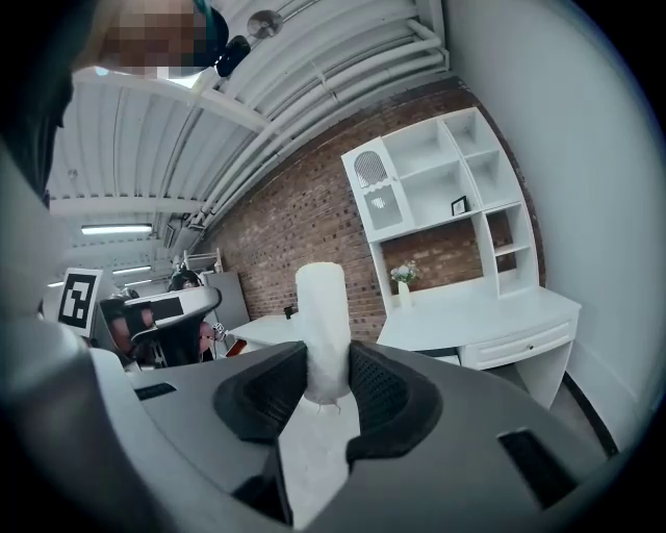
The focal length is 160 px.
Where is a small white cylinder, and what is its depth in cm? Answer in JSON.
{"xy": [324, 312], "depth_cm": 10.1}
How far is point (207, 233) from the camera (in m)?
2.783
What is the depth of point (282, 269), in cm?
177.3
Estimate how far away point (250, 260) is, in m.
2.065
